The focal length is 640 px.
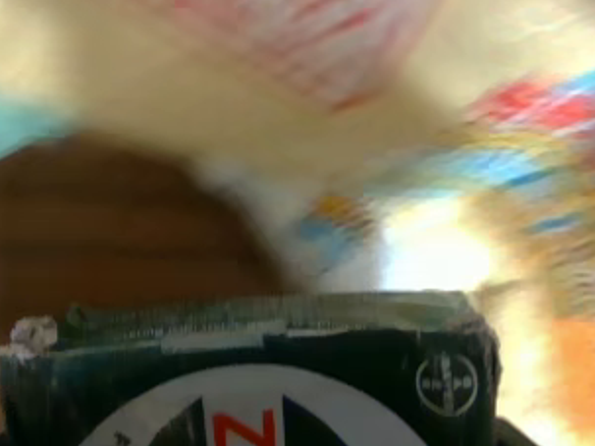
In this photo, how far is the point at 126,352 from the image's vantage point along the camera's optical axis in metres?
0.070

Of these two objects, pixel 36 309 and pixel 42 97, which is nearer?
pixel 42 97

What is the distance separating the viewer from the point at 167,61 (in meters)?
0.084

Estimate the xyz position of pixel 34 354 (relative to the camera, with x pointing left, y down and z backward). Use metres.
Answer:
(0.030, 0.015, -0.071)

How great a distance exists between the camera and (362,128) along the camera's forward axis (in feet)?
0.309

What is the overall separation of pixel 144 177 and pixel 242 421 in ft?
0.256

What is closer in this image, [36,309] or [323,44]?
[323,44]

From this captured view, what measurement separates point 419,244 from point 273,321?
54 mm

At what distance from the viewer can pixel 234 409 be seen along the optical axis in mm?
71

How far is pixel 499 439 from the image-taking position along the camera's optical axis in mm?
83

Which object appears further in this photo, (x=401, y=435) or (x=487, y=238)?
(x=487, y=238)

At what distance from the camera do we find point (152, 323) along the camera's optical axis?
0.250 feet

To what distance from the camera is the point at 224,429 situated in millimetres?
71

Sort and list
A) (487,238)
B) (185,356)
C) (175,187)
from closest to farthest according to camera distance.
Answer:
1. (185,356)
2. (487,238)
3. (175,187)

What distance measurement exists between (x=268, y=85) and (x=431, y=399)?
0.045 metres

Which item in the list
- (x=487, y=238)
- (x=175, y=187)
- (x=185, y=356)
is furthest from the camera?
(x=175, y=187)

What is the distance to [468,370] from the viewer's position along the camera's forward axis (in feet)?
0.236

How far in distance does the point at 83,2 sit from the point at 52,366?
0.045m

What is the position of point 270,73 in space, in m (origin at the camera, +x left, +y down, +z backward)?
(0.004, -0.020, -0.086)

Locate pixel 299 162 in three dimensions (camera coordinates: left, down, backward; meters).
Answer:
(0.000, -0.010, -0.102)

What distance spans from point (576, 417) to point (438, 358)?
5.0 cm

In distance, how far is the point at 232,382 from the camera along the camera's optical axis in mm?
71

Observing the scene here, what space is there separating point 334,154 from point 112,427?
52mm
